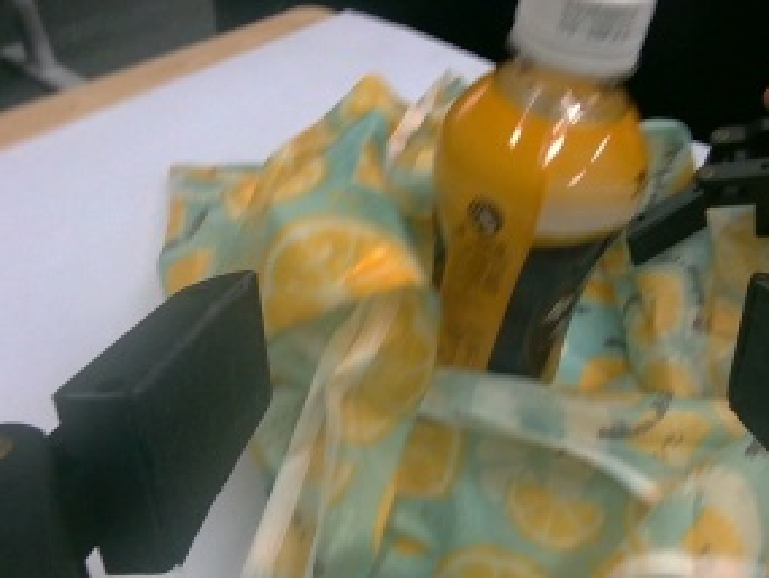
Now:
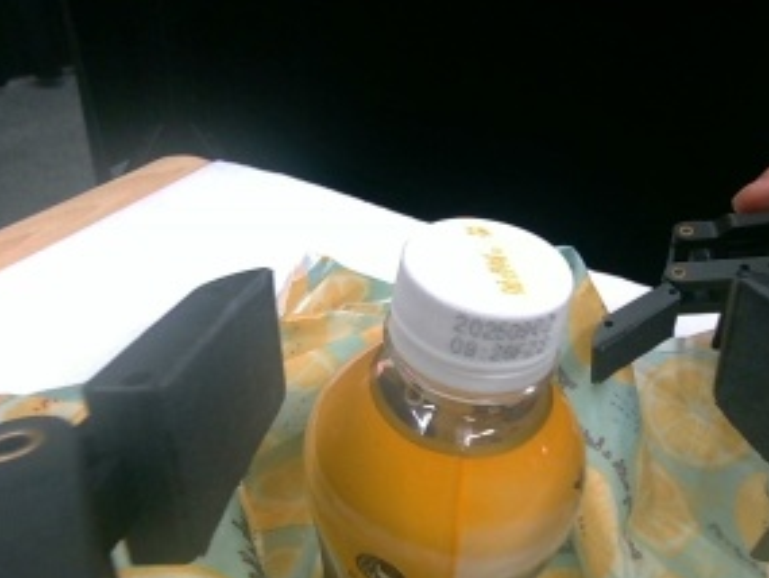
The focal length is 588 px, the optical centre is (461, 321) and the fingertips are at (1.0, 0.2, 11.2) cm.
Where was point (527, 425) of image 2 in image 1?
[608, 115]
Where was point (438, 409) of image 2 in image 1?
[544, 86]
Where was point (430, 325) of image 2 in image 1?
[547, 6]
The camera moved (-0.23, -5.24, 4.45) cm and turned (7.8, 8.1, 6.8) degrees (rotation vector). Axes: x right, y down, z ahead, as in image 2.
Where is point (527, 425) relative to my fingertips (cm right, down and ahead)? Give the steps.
Same point in image 1: (608, 115)
Lens distortion: small
Corrected for the turn = (608, 115) rotated by (-7.8, -8.1, -6.8) degrees = (499, 195)
Parallax in y = 195 − 425 = -230 px
Pixels from centre = 195 − 321 = -126 px
Depth = (focal length × move down − pixels from centre × move ahead) ÷ parallax = (588 × (-5.24) − (-126) × 4.45) ÷ (-230) = (-3081.12 − (-560.7)) ÷ (-230) = -2520.42 ÷ (-230) = 11.0 cm
Right of the camera = (x − centre x) × depth ÷ focal length = (527 − 461) × 11.0 ÷ 588 = 1.2 cm
Down from the camera = (y − centre y) × depth ÷ focal length = (425 − 321) × 11.0 ÷ 588 = 1.9 cm
From the fingertips = (right, down, depth) − fingertips = (1.2, 1.9, 11.0) − (1.0, 0.2, 11.2) = (0.2, 1.7, -0.2) cm
Would the fingertips close on that exact spot? maybe
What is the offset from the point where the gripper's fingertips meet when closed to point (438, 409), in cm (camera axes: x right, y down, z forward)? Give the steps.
Same point in image 1: (544, 86)
Lens distortion: small
Corrected for the turn = (544, 86) rotated by (-7.8, -8.1, -6.8) degrees = (436, 173)
Parallax in y = 173 − 409 = -236 px
Pixels from centre = 173 − 321 = -148 px
Depth = (focal length × move down − pixels from centre × move ahead) ÷ parallax = (588 × (-5.24) − (-148) × 4.45) ÷ (-236) = (-3081.12 − (-658.6)) ÷ (-236) = -2422.52 ÷ (-236) = 10.3 cm
Right of the camera = (x − centre x) × depth ÷ focal length = (438 − 461) × 10.3 ÷ 588 = -0.4 cm
Down from the camera = (y − centre y) × depth ÷ focal length = (409 − 321) × 10.3 ÷ 588 = 1.5 cm
From the fingertips = (right, down, depth) − fingertips = (-0.4, 1.5, 10.3) − (1.0, 0.2, 11.2) = (-1.4, 1.3, -0.9) cm
Would the fingertips close on that exact spot? maybe
